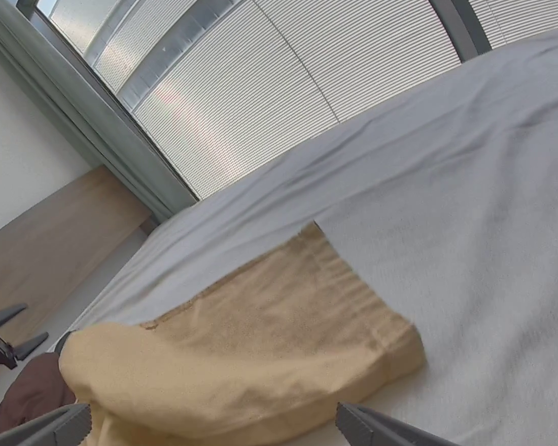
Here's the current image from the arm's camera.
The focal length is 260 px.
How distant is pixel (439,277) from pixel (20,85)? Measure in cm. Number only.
189.4
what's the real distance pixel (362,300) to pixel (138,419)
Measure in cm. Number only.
19.4
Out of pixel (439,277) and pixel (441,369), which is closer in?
pixel (441,369)
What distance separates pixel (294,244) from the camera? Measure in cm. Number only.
32.9
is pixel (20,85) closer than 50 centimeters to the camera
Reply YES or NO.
NO.
